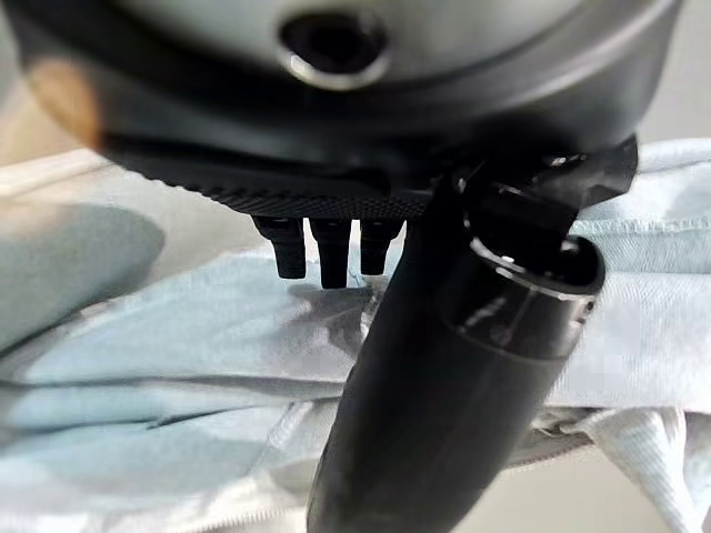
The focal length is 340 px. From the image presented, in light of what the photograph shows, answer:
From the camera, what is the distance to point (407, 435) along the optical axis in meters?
0.08

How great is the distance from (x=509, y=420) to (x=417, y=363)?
23 mm

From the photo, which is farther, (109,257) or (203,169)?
(109,257)

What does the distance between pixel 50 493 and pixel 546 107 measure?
0.25 metres

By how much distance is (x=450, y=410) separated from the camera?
71 millimetres

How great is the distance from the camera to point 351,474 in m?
0.09

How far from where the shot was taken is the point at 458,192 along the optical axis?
61 mm

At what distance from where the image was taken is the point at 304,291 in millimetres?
171

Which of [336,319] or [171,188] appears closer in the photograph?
[336,319]

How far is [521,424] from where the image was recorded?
0.07m

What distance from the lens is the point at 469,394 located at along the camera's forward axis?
0.225 ft

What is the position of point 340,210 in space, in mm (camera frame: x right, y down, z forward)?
(-7, -17, 80)

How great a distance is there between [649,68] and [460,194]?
0.150 ft

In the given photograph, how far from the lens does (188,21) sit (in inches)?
1.66

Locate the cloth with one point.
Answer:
(167,333)

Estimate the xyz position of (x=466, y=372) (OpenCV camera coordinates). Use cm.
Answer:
(1.9, 1.8, 6.7)

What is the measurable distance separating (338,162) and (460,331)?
0.04m

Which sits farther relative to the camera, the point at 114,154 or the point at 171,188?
the point at 171,188
